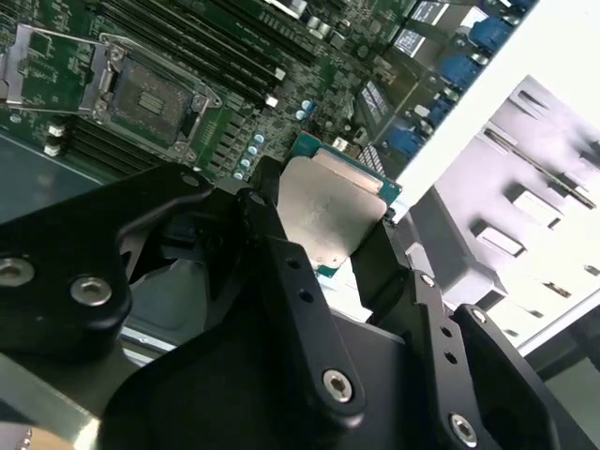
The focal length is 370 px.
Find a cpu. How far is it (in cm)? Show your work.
Location: (327, 206)
Edge pixels: (281, 172), (367, 235)
Size in the image = √((367 − 281)² + (235 − 172)²) = 107 px
Physical size ≈ 4.2 cm
Depth = focal length × physical size / size in the image = 370 × 4.2 / 107 = 14.5 cm
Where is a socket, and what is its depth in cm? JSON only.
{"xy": [151, 93], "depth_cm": 30.3}
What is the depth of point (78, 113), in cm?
31.0
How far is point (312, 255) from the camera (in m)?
0.152
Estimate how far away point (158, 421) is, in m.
0.052
